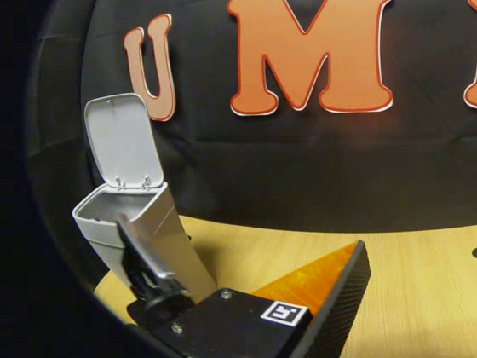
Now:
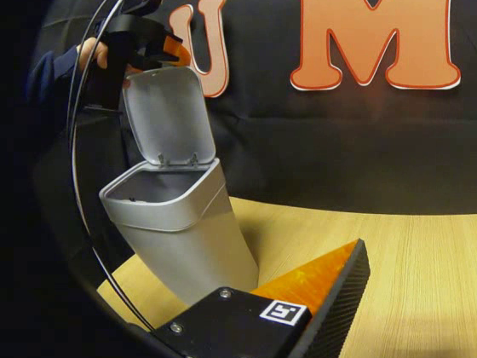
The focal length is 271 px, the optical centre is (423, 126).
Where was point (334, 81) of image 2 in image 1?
[270, 106]
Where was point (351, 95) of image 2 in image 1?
[288, 119]
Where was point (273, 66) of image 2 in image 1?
[215, 91]
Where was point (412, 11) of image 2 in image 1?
[343, 34]
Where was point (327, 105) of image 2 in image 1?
[266, 129]
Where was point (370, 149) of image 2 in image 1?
[309, 171]
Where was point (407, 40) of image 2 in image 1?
[338, 64]
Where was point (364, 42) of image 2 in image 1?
[298, 66]
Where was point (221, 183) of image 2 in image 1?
[171, 205]
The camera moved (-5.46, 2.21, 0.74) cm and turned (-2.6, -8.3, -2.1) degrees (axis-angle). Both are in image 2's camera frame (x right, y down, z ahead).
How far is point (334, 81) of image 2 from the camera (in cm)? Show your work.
Match in image 1: (270, 106)
Lens distortion: too large to triangulate
Depth by eye ≈ 52.8 cm
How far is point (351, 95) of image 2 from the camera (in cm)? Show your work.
Match in image 1: (288, 119)
Lens distortion: too large to triangulate
Depth by eye ≈ 54.1 cm
